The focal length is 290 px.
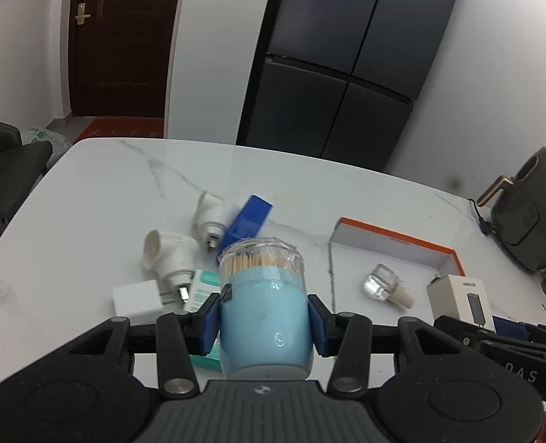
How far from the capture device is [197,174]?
1.573ft

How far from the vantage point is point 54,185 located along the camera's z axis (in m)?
0.373

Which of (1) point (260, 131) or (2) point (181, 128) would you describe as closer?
(2) point (181, 128)

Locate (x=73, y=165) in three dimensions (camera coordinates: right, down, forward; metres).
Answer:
(-0.358, -0.106, 0.420)

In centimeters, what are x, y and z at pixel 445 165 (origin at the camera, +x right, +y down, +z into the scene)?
(81.2, -27.2, 115.9)

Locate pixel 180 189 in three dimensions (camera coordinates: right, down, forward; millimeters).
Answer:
(-146, -52, 439)

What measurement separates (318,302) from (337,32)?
4.240 ft

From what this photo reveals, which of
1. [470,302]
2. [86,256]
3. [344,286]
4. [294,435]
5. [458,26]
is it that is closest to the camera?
[294,435]

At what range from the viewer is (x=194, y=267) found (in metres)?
0.302

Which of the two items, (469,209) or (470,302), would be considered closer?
(470,302)

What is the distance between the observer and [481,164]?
0.947m

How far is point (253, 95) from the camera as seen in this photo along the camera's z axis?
1.236 m

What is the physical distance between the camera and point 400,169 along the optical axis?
1.505m

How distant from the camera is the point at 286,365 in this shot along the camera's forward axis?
104 mm

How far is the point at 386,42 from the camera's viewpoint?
1075mm

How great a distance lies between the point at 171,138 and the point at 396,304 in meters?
1.243

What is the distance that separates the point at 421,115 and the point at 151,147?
4.490 ft

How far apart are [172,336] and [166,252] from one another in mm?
216

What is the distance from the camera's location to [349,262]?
40.7cm

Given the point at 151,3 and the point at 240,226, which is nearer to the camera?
the point at 240,226

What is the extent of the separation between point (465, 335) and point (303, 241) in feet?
0.961

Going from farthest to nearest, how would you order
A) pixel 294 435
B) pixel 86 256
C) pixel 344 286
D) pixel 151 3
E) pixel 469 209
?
pixel 151 3, pixel 469 209, pixel 344 286, pixel 86 256, pixel 294 435

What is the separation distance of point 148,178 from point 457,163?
1.238 meters
